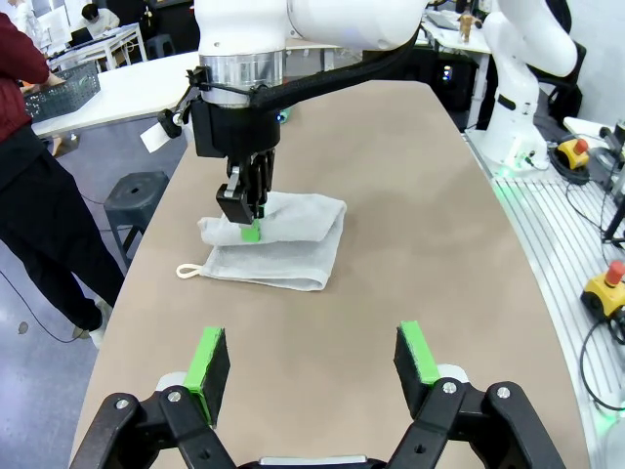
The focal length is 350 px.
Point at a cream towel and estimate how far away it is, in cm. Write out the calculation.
Pixel: (294, 245)
Edges: (200, 227), (338, 246)
Span in the image = sqrt((338 - 200)^2 + (246 - 227)^2) = 139 px
Actual span: about 20.2 cm
Distance = focal length * actual span / span in the image = 350 * 20.2 / 139 = 50.9 cm
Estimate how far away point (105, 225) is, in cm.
189.7
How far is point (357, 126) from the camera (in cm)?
74.0
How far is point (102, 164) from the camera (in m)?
2.393
